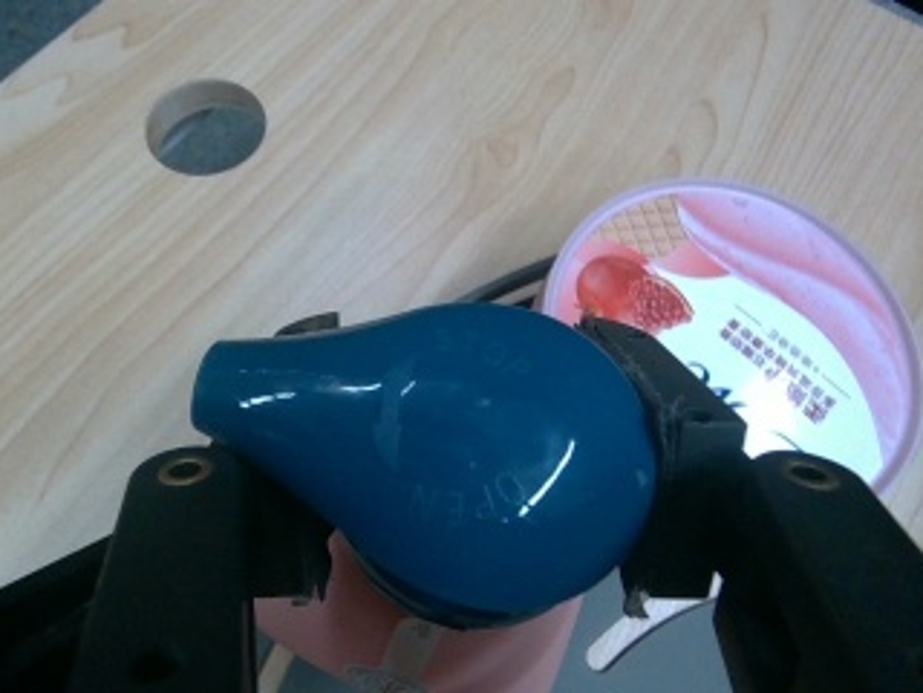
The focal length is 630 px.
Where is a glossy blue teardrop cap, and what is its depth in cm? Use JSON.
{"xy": [439, 446], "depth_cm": 7.4}
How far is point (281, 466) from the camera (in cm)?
7.9
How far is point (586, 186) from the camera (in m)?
0.259
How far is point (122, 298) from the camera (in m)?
0.234
